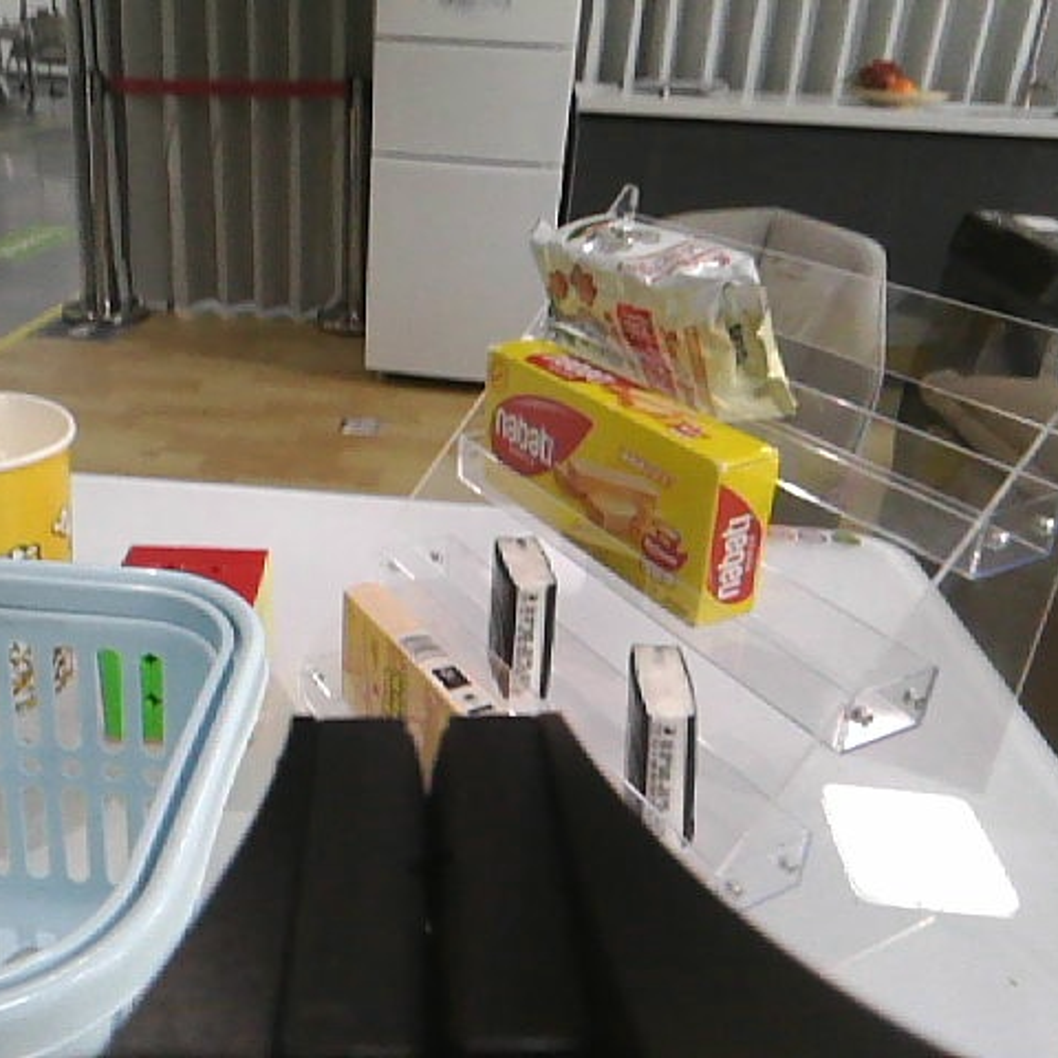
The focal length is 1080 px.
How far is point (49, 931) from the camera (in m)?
0.514
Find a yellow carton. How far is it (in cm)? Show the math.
Location: (618, 457)
Edge pixels: (589, 547), (660, 395)
Span in the image = sqrt((660 - 589)**2 + (547 - 395)**2) = 168 px
Actual span ~ 8.9 cm
Depth = focal length * actual span / span in the image = 1080 * 8.9 / 168 = 57.2 cm
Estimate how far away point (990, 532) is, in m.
0.431
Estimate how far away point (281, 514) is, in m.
0.939
